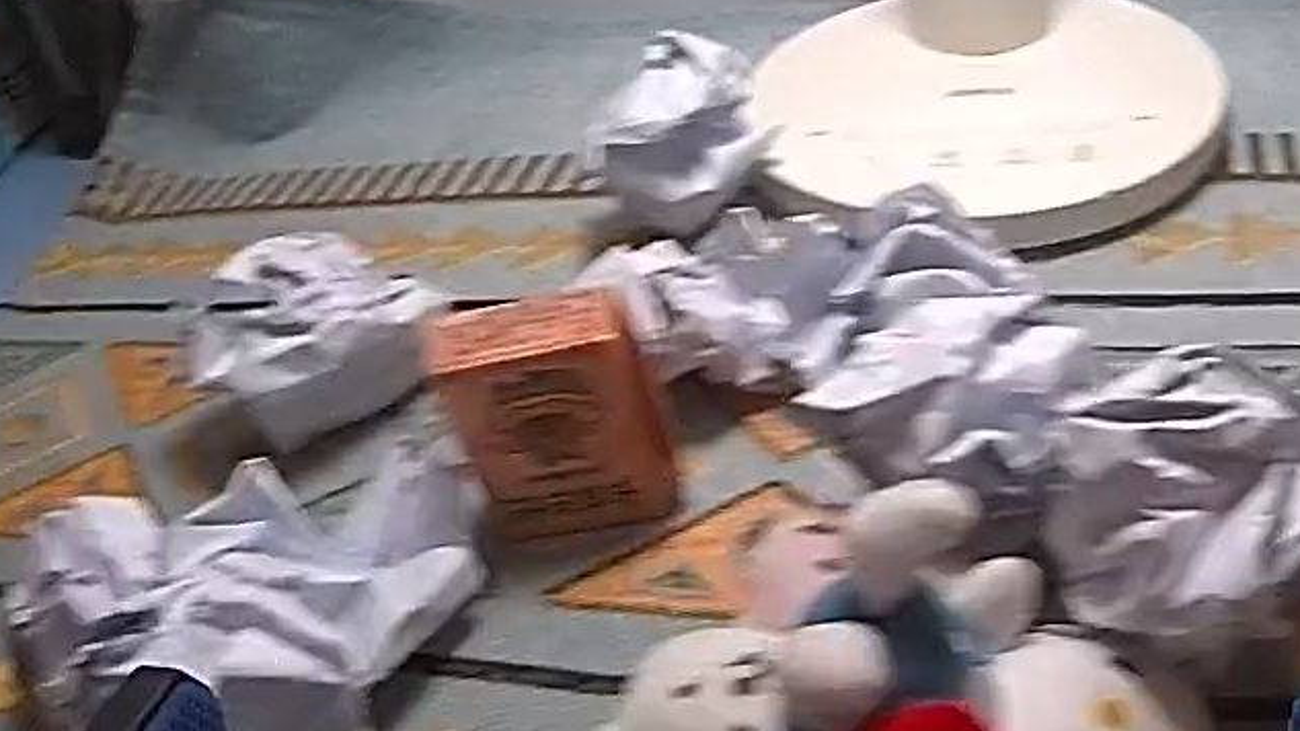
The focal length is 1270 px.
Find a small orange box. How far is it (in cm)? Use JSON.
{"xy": [557, 411], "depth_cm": 26.4}
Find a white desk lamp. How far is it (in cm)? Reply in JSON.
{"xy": [1060, 113], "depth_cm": 37.1}
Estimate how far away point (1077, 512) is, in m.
0.20
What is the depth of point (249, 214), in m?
0.45
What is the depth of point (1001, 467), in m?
0.21
